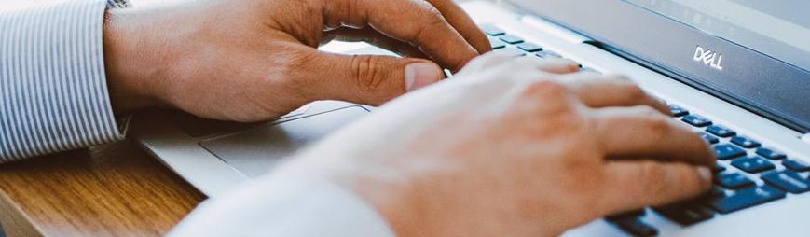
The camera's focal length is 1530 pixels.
How big is the depth gap between the point at [334, 4] and the point at [575, 112]? -> Estimated 15.3 cm.
What's the camera's distance to the point at [789, 177]? -> The depth is 79.1 cm.
please estimate depth for the black keyboard key at [747, 199] -> Close to 76.0 cm.
please estimate depth for the point at [440, 39] -> Maybe 87.6 cm.
